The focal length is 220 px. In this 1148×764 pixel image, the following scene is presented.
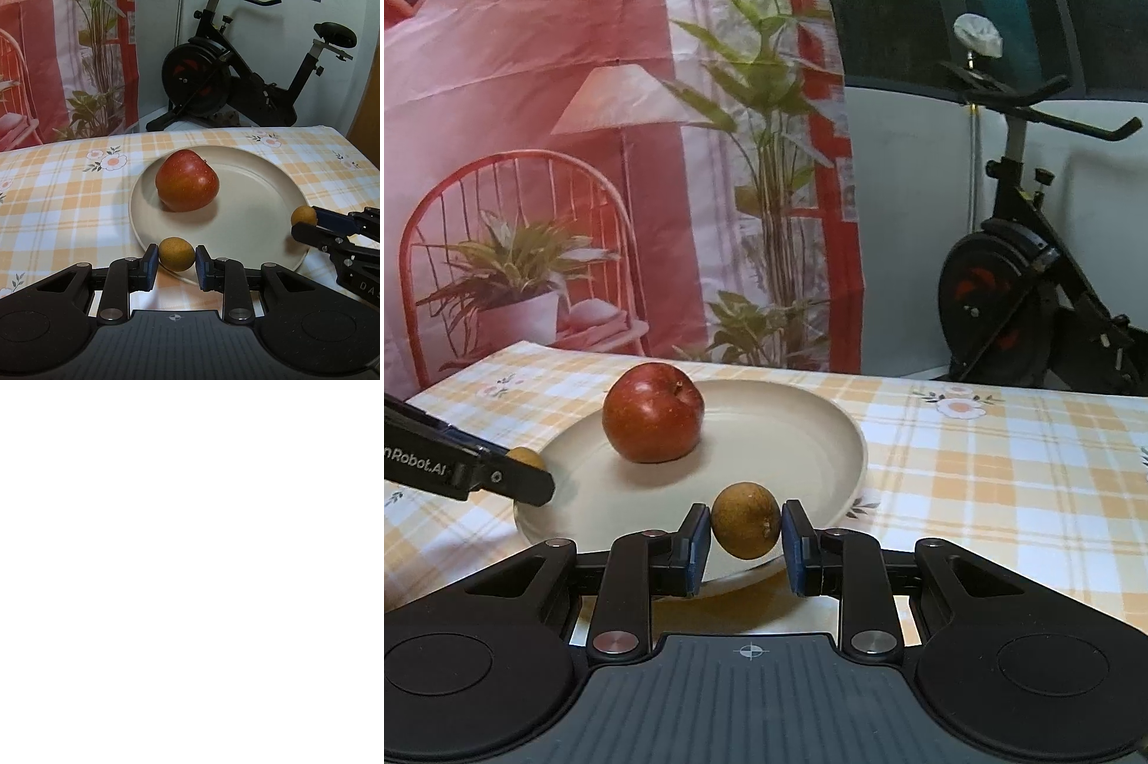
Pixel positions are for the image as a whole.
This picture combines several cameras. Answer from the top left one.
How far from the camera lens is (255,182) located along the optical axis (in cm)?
27.5

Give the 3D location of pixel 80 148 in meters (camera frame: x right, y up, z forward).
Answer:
(-0.177, 0.069, 0.320)

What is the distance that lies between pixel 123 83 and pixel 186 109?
0.638m

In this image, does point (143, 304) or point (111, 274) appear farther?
point (143, 304)

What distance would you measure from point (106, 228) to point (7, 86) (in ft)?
1.578

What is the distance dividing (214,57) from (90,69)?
0.689 m

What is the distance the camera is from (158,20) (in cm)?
108.4

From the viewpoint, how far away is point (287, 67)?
1.066 metres

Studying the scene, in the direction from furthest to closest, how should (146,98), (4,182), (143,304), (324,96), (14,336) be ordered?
(146,98), (324,96), (4,182), (143,304), (14,336)

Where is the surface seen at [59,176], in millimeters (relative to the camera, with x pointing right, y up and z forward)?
(-182, 19, 268)

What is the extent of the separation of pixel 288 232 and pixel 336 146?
0.313 metres

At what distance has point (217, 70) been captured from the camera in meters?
1.054

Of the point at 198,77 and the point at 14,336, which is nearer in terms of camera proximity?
the point at 14,336

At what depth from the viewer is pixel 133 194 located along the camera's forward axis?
221 mm

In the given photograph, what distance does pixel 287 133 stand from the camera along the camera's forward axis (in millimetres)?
410

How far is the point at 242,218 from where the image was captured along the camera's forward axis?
0.236 meters

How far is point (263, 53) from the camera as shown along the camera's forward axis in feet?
3.609
